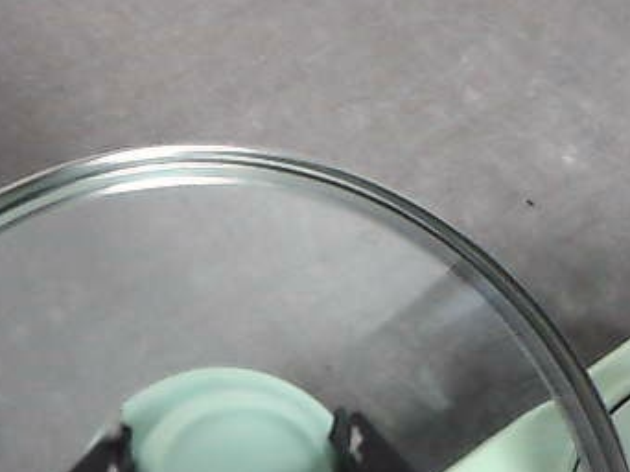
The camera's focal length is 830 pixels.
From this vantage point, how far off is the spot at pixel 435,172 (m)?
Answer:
0.464 m.
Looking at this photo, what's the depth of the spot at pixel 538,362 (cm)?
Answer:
17.2 cm.
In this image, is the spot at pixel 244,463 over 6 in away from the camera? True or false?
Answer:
False.
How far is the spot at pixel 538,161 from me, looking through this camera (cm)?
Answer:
47.6 cm.
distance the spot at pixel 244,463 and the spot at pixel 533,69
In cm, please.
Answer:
43.7 cm.
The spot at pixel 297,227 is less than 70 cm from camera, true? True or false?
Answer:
True.
